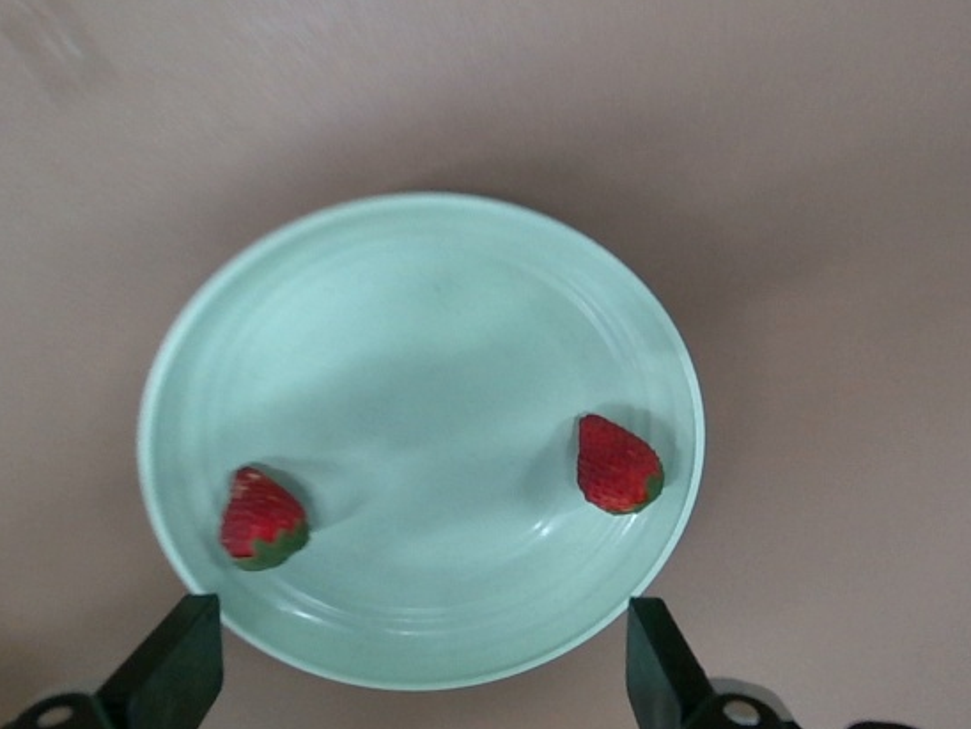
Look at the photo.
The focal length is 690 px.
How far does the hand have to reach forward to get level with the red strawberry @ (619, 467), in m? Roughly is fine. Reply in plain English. Roughly 0.08m.
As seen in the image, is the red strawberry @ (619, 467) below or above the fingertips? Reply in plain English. In the image, the red strawberry @ (619, 467) is above the fingertips.
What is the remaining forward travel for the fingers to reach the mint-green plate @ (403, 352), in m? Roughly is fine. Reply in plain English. About 0.09m along the axis.
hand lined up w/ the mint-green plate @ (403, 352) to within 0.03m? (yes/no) no
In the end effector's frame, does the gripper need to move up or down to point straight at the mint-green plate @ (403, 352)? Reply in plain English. It's up in the gripper's frame.
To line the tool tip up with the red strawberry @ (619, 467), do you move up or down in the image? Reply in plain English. Should be up.
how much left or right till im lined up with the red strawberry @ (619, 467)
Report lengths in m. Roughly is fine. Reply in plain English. Looks like 0.06m right.
